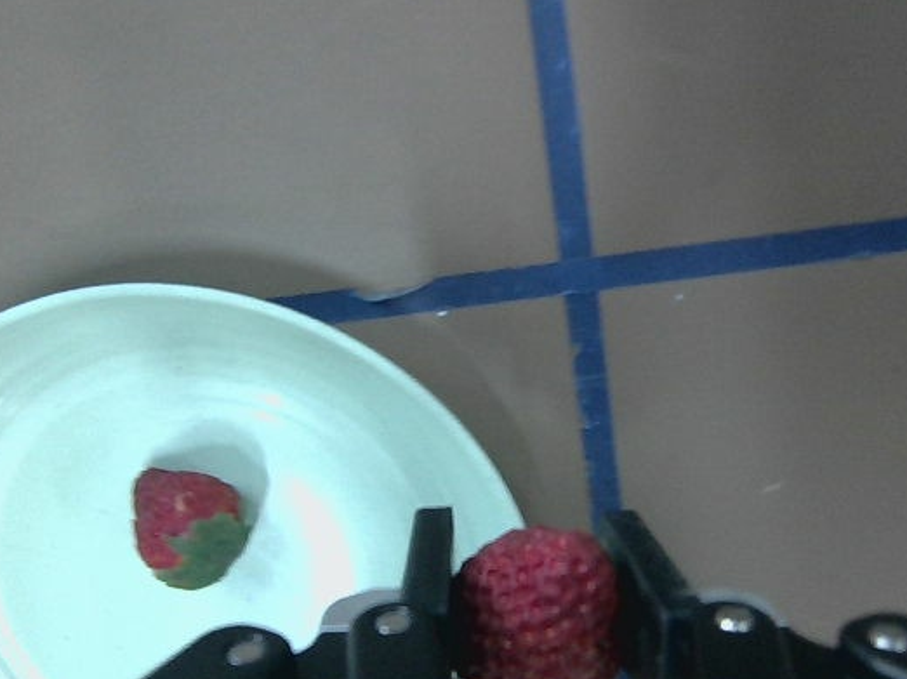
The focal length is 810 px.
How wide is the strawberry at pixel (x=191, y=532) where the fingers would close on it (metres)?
0.029 metres

